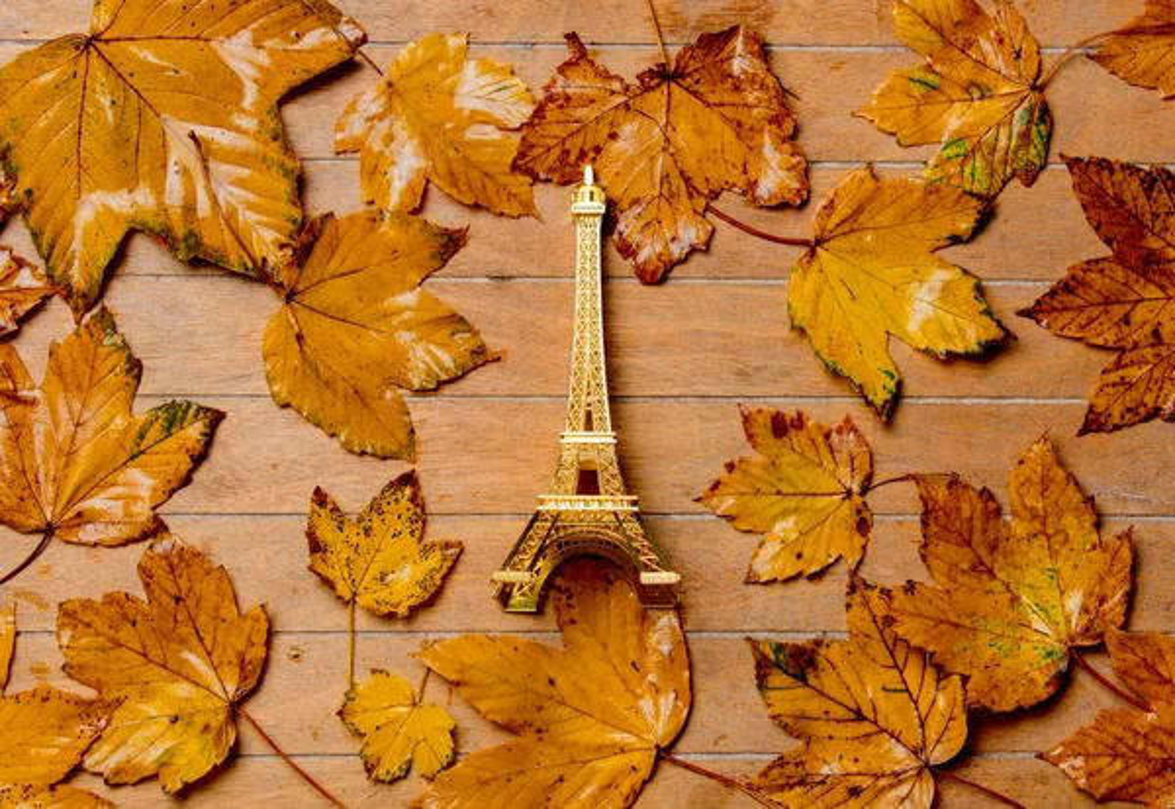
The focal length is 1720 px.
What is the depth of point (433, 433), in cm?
62.7
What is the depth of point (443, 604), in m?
0.622
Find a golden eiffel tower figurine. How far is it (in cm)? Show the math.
Location: (584, 457)
Edge pixels: (537, 610), (588, 167)
Apparent size = √((588 - 537)² + (610 - 167)²) = 446 px
Physical size ≈ 15.9 cm
Distance = focal length · physical size / apparent size = 1720 · 15.9 / 446 = 61.3 cm
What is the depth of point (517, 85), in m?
0.627
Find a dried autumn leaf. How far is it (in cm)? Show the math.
Location: (668, 140)
Edge pixels: (519, 151), (790, 136)
Apparent size = √((790 - 519)² + (151 - 136)²) = 271 px
Physical size ≈ 9.9 cm
Distance = focal length · physical size / apparent size = 1720 · 9.9 / 271 = 62.8 cm
